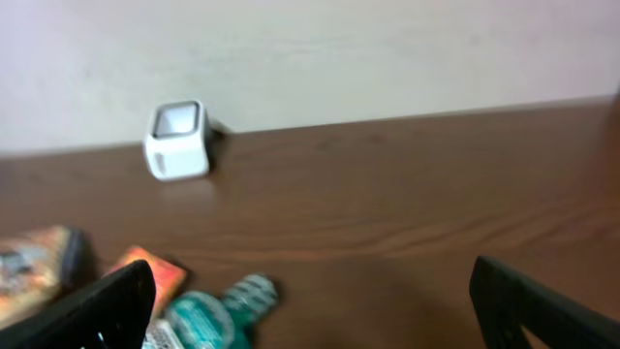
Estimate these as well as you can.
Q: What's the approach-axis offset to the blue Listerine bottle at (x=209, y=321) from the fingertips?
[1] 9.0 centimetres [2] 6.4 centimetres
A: 1
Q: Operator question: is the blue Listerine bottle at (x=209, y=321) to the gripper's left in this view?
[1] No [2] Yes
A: 2
